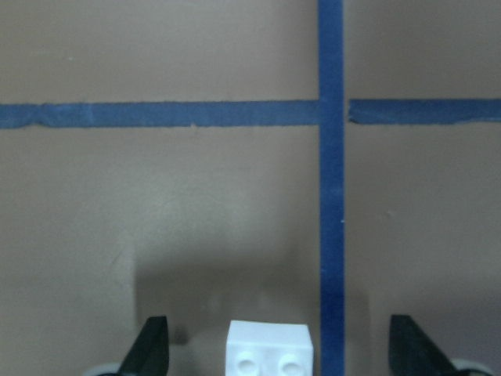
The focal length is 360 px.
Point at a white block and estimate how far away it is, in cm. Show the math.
Position in the image: (261, 348)
Edges: (226, 348), (312, 348)
Size in pixels = 312 − 226 = 86 px
Actual size ≈ 3.3 cm
Depth = focal length × actual size / size in pixels = 360 × 3.3 / 86 = 13.8 cm
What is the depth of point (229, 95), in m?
0.16
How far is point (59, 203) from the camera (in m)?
0.16
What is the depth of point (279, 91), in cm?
15.6
